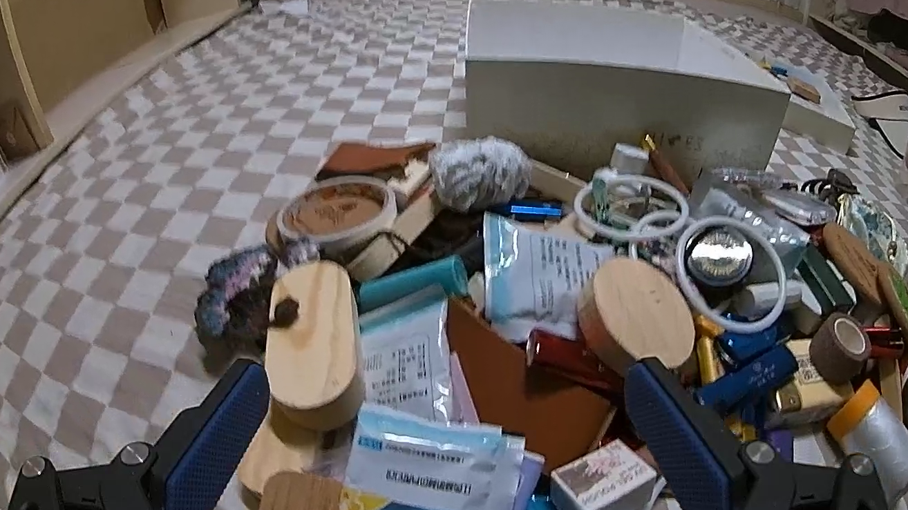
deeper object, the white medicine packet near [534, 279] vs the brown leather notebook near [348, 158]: the brown leather notebook
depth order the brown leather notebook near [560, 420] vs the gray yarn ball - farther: the gray yarn ball
